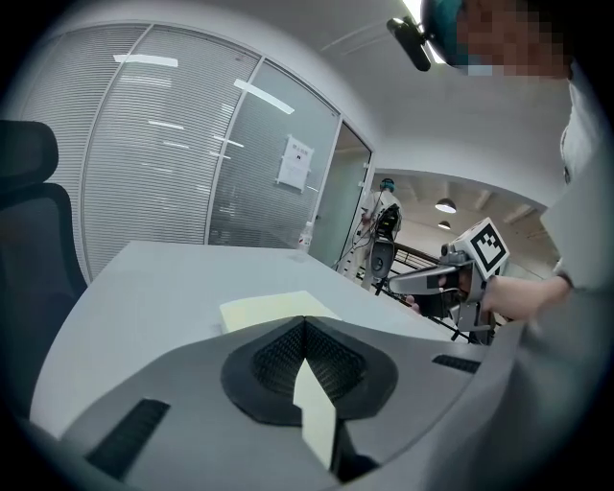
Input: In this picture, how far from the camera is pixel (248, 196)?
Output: approx. 116.4 cm
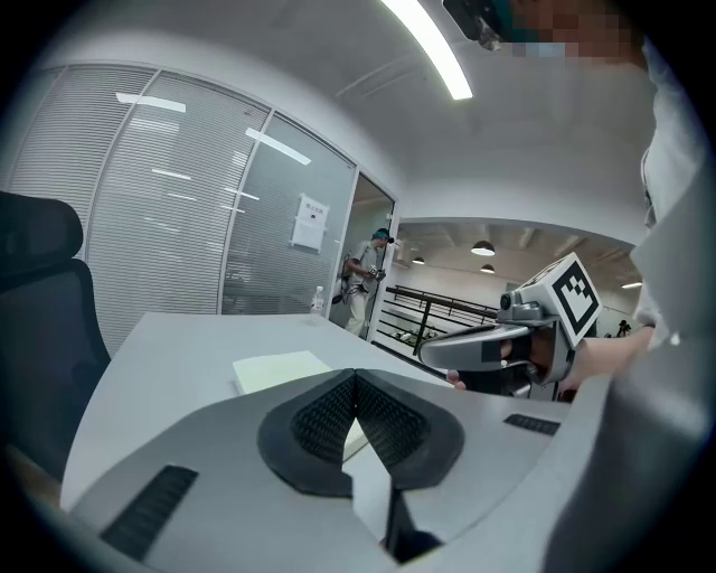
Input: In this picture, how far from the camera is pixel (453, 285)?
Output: approx. 382.1 cm
